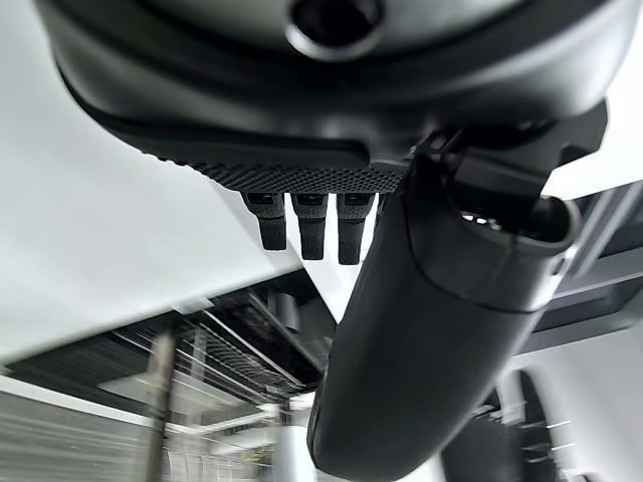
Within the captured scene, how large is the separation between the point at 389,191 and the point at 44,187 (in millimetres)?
392

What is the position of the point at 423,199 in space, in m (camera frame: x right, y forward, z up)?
(0.018, 0.061, 0.011)

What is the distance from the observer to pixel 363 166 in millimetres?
67

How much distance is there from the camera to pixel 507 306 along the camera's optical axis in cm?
6.1

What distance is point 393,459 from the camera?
0.093 metres

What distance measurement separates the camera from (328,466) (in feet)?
0.354

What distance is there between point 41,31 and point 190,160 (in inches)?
10.76

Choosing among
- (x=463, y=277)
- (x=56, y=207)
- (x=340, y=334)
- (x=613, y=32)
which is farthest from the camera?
(x=56, y=207)

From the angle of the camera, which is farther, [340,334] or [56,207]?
[56,207]

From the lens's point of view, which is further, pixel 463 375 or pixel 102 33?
pixel 463 375

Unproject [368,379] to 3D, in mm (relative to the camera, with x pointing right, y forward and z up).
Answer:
(9, 82, -34)

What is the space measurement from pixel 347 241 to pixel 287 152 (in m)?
0.110

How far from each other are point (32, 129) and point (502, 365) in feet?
1.284

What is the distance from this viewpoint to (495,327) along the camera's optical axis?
64mm

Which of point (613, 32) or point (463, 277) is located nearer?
point (613, 32)

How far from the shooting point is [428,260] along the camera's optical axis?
0.063 metres

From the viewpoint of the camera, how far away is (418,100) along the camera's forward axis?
0.048 m

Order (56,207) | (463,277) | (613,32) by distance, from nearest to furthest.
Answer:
(613,32), (463,277), (56,207)

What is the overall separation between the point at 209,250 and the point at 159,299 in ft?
0.504

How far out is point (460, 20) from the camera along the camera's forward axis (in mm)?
40

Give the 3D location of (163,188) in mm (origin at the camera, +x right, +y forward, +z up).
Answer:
(-194, 341, 74)

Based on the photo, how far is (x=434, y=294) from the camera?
0.065 metres

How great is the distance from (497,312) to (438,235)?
2.0cm
